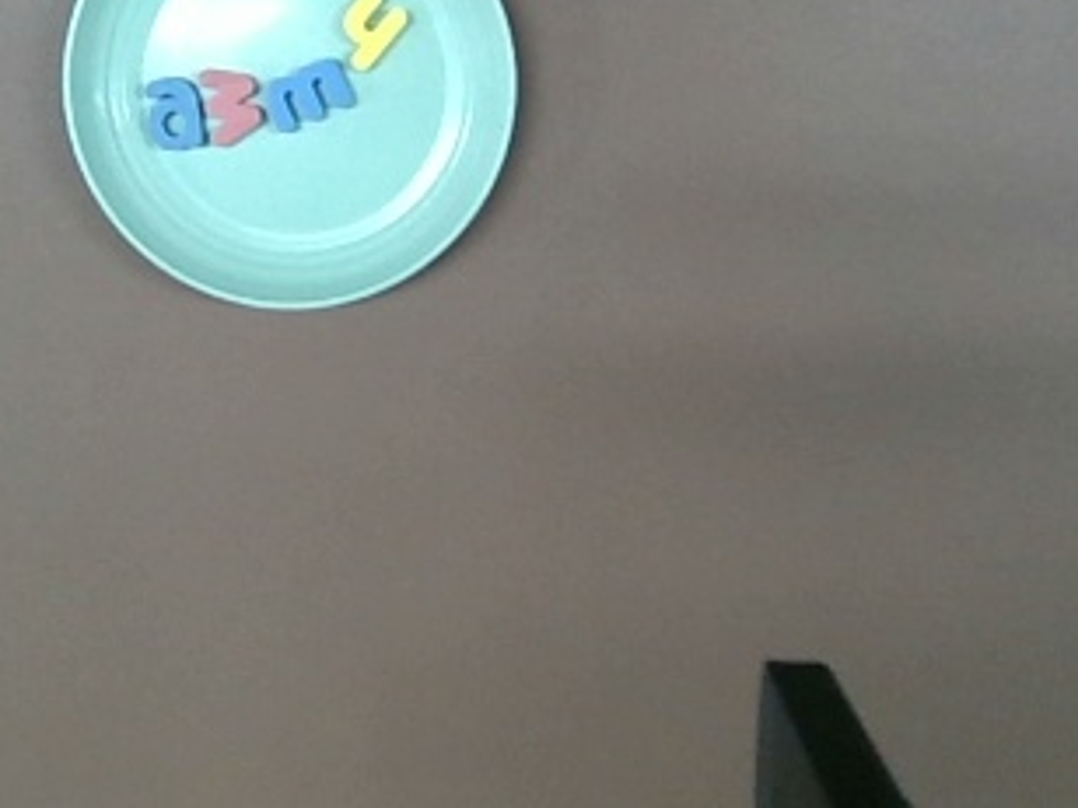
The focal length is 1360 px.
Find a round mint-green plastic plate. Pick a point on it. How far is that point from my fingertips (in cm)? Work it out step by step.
Where the fingertips would meet: at (363, 727), depth ≈ 16.4 cm
Round mint-green plastic plate: at (285, 145), depth ≈ 62.0 cm
Ahead = object depth − fingertip depth = 62.0 − 16.4 = 45.6 cm
Right of the fingertips ≈ -6.4 cm
Down from the fingertips ≈ -9.4 cm
Distance = √(ahead² + right² + down²) = √(45.6² + (-6.4)² + (-9.4)²) = 47.0 cm
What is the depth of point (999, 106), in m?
0.634
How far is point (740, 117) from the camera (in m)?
0.631
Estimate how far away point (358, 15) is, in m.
0.612
